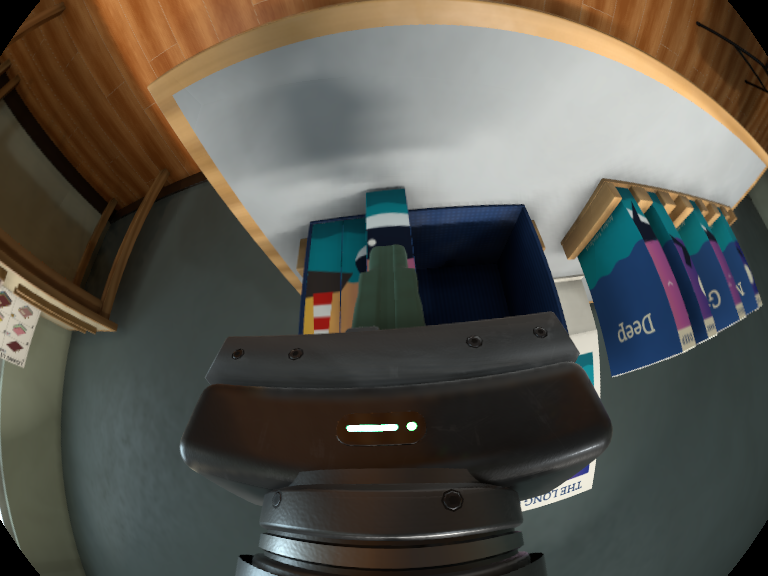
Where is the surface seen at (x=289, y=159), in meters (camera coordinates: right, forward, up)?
(-0.074, 0.187, 0.101)

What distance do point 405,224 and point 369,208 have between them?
34mm

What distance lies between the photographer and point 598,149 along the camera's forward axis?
16.7cm

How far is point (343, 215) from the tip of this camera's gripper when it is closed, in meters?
0.11

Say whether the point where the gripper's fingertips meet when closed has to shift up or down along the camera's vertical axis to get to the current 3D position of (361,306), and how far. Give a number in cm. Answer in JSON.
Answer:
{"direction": "down", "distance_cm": 2.4}

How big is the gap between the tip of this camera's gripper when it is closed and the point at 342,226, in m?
0.10

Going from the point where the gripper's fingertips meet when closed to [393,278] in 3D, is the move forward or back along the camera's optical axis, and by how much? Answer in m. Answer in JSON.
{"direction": "back", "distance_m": 0.037}

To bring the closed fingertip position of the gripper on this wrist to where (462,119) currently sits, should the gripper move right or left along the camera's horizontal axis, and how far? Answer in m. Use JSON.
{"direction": "right", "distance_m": 0.053}

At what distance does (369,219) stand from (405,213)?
0.03 m

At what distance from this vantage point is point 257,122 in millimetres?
152

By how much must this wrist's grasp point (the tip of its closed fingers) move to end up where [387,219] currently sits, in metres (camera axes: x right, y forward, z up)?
(0.000, 0.043, 0.036)

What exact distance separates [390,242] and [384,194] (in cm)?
5.1

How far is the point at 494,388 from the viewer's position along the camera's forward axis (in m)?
0.06

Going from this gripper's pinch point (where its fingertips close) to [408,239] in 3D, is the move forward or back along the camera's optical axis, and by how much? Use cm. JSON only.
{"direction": "forward", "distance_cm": 3.2}

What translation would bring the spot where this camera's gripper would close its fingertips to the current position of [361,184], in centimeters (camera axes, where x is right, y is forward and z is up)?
(-2.2, 5.6, 7.1)

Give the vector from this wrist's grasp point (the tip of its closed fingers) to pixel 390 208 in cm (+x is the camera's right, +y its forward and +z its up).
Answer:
(0.2, 4.8, 4.7)

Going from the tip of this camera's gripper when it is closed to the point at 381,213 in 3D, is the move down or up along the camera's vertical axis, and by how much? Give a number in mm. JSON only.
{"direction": "up", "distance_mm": 42}

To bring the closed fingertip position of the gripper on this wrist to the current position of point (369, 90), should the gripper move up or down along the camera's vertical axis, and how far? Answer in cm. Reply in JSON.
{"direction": "up", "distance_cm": 11.0}

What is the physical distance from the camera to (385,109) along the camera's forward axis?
6.11 inches

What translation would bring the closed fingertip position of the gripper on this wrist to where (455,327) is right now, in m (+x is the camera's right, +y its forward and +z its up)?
(0.018, -0.087, -0.028)
